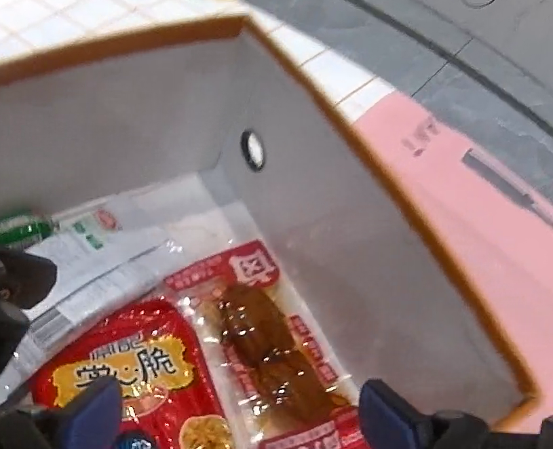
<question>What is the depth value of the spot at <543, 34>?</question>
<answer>Close to 1.261 m.</answer>
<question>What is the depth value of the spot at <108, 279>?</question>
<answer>Close to 0.246 m.</answer>
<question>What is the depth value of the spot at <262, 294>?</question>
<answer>Close to 0.264 m.</answer>
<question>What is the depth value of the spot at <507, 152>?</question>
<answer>Close to 1.106 m.</answer>
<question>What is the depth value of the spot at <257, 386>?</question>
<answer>Close to 0.228 m.</answer>
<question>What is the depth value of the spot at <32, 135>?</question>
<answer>Close to 0.221 m.</answer>
